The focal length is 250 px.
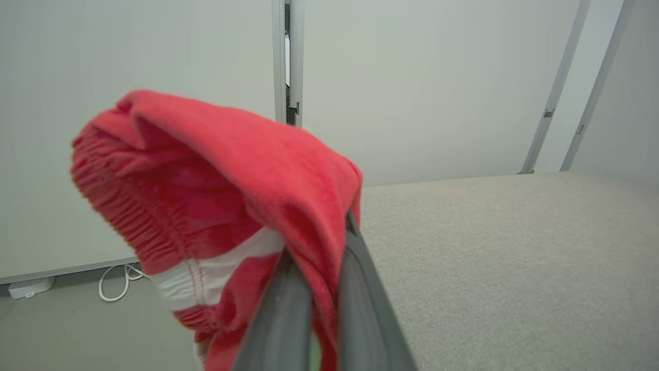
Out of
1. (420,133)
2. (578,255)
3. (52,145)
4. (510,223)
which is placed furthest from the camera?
(420,133)

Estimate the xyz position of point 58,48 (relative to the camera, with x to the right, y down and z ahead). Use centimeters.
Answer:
(-54.8, -27.5, 47.6)

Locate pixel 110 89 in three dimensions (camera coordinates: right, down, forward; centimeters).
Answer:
(-48.1, -20.8, 53.8)

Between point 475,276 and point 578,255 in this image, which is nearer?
point 475,276

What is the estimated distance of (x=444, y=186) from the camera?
560 mm

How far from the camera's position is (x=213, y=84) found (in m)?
0.608

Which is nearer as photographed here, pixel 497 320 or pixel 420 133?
pixel 497 320

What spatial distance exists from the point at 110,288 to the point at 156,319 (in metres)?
0.203

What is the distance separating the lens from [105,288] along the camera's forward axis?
700 millimetres

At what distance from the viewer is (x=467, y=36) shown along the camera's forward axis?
788mm

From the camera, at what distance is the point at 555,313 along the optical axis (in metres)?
0.261

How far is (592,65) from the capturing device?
3.019 feet

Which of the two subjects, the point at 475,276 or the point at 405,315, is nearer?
the point at 405,315

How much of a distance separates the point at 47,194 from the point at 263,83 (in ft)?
1.930

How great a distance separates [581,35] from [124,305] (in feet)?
5.935

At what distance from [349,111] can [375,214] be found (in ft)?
1.388

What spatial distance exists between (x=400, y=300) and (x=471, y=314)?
74 millimetres

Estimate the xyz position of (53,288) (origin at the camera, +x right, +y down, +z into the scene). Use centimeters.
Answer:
(-79.8, 30.5, 68.3)

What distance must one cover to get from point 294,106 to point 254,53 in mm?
162

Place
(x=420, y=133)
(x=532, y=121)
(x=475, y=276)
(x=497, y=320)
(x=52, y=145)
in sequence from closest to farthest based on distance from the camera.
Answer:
(x=497, y=320)
(x=475, y=276)
(x=52, y=145)
(x=420, y=133)
(x=532, y=121)

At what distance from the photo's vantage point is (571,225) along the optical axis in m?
0.423

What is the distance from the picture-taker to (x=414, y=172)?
96.1 cm

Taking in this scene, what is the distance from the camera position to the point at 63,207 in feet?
1.949
